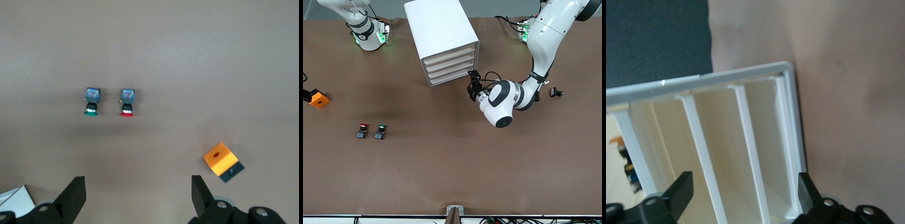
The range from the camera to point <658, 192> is 0.207 m.
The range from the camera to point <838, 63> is 0.203 m.
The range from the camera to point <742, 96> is 0.242 m.
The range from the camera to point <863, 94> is 0.185 m.
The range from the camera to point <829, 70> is 0.215 m.
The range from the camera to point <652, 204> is 0.102 m.
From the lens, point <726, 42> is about 0.484 m away.
